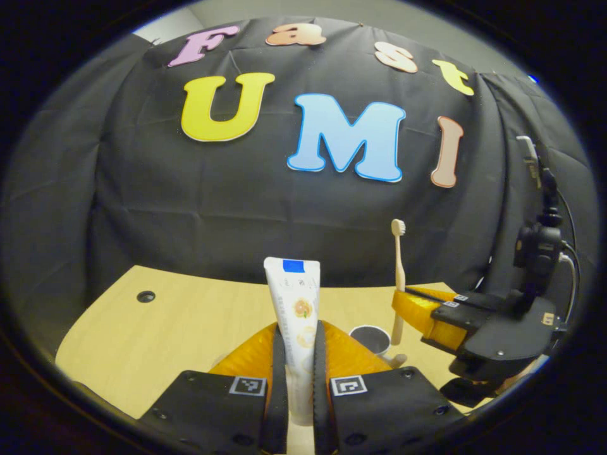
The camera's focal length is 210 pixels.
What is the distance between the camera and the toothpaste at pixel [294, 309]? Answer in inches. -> 4.6 inches
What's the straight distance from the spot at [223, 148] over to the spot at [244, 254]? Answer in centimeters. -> 45.4 centimeters
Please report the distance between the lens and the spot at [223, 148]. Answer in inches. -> 24.8 inches
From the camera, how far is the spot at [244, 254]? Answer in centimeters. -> 74.4 centimeters
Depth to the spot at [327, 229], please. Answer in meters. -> 0.741 meters
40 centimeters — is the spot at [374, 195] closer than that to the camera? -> No
